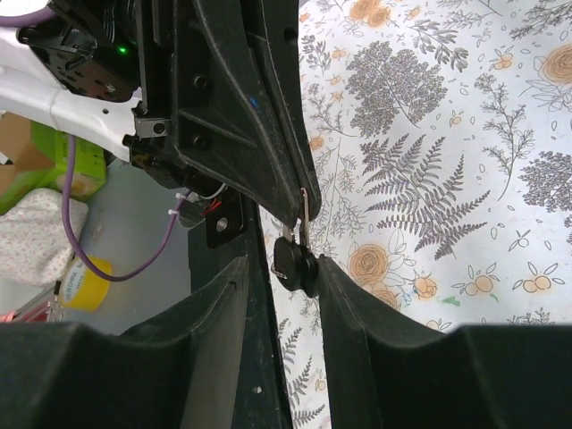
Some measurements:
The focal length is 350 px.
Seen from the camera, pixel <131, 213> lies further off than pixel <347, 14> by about 186 mm.
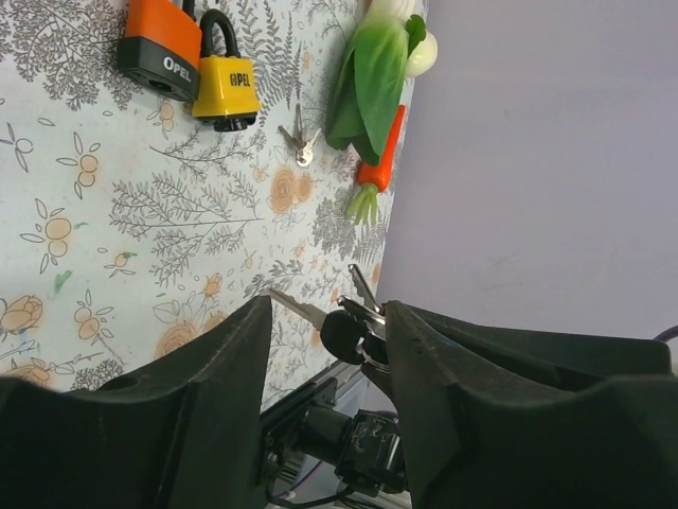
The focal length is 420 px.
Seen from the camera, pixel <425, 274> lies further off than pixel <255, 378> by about 621 mm.
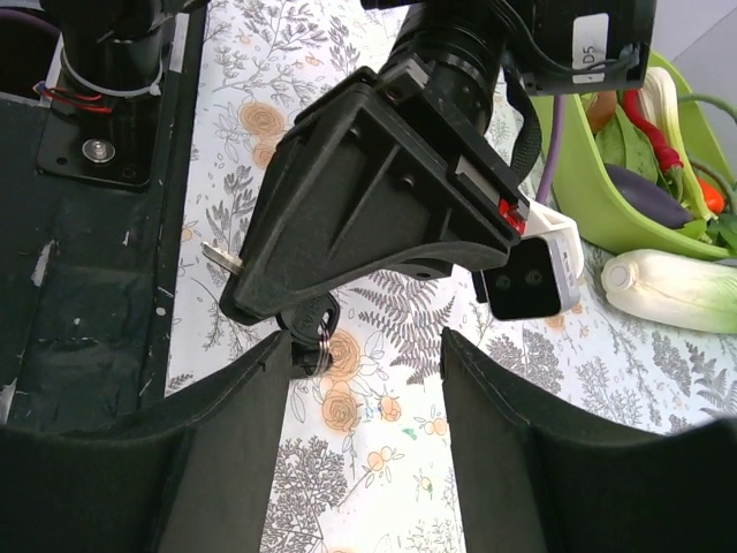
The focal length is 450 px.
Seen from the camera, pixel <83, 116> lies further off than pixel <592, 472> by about 275 mm.
